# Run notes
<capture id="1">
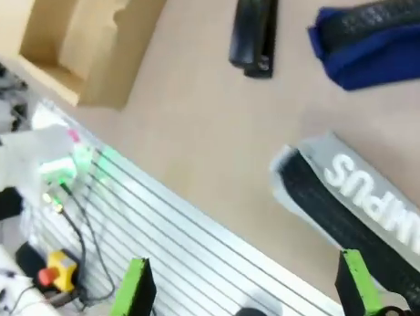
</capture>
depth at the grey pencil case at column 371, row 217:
26.5cm.
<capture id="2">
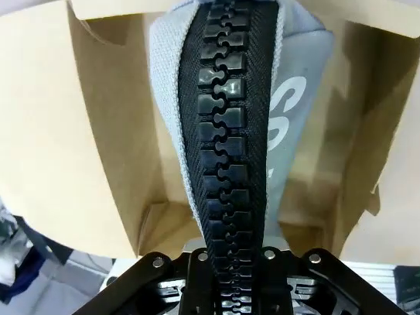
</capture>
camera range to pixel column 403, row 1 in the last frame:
14.3cm.
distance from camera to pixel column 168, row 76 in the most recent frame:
7.7cm.
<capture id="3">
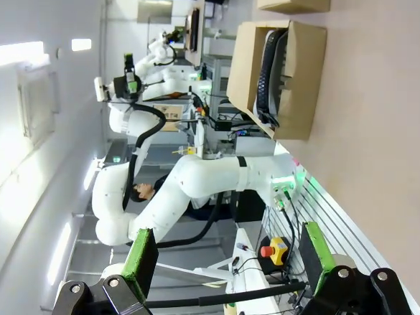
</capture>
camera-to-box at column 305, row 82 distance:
47.5cm.
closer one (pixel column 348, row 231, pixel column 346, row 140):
Pixel column 346, row 140.
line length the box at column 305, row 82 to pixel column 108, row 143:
564.8cm.
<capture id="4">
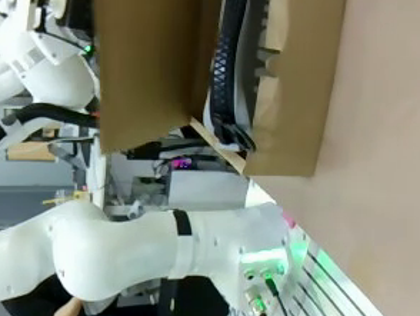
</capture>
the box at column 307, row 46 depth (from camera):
50.7cm.
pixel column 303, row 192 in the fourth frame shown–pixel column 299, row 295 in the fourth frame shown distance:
31.4cm.
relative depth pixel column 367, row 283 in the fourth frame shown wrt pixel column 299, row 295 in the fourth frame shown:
-36.9cm.
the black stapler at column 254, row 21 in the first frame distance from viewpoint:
30.6cm.
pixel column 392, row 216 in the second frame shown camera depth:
25.8cm.
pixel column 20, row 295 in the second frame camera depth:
275.1cm.
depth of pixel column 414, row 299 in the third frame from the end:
44.3cm.
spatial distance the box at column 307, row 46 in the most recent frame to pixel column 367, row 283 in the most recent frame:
23.5cm.
